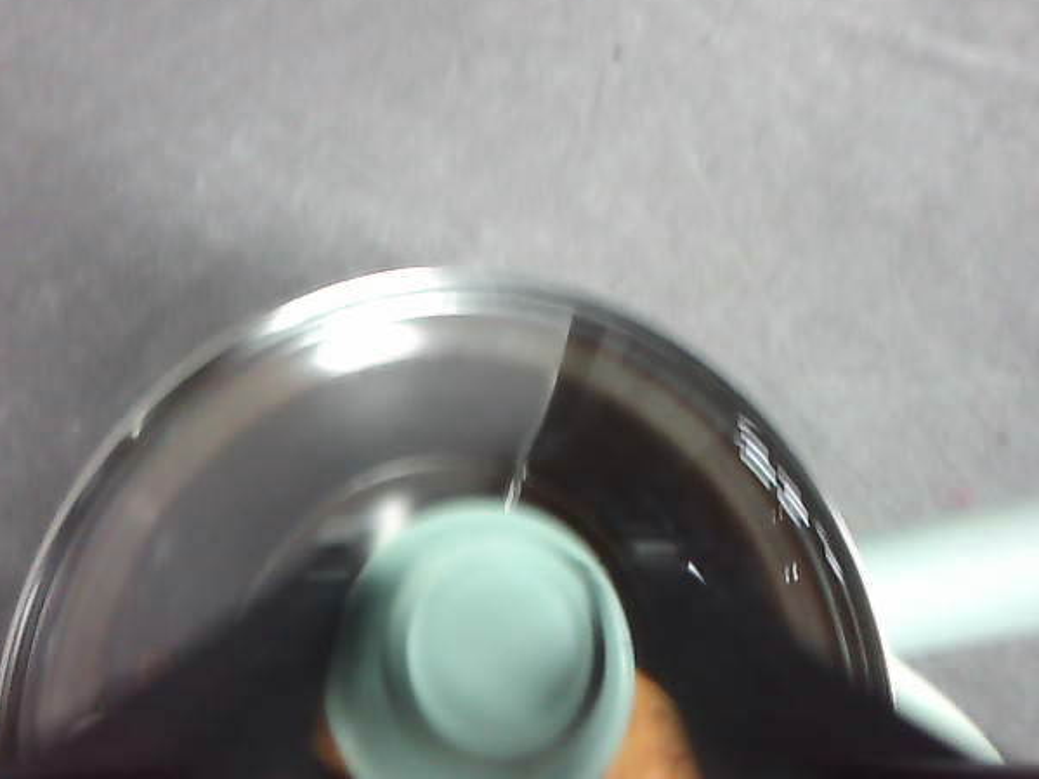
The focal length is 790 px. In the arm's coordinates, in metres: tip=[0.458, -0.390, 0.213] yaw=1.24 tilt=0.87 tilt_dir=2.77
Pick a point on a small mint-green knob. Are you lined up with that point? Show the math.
Small mint-green knob: pixel (493, 639)
Where the gripper would land if lowered straight down: (503, 552)
Error right in the picture ≈ -0.001 m
Error up in the picture ≈ -0.014 m
Picture right, in the arm's axes = (cos(yaw), sin(yaw)) = (cos(1.24), sin(1.24)) = (0.325, 0.946)
Picture up, in the arm's axes = (-sin(yaw), cos(yaw)) = (-0.946, 0.325)
Move = error right * picture right + error up * picture up = -0.001 * (0.325, 0.946) + (-0.014) * (-0.946, 0.325) = (0.013, -0.005) m
Goal = tip + move = (0.458, -0.390) + (0.013, -0.005) = (0.471, -0.395) m
Distance to move = sqrt(0.013^2 + (-0.005)^2) = 0.014 m
Lined up (within 0.02 m)? 0.014 < 0.02, so yes
